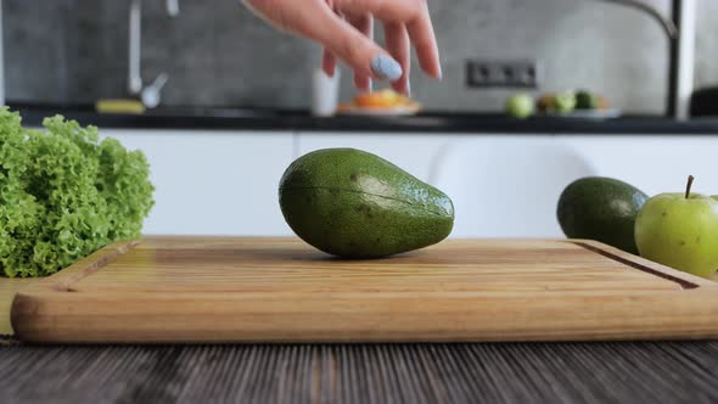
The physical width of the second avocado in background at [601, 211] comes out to 68 millimeters.
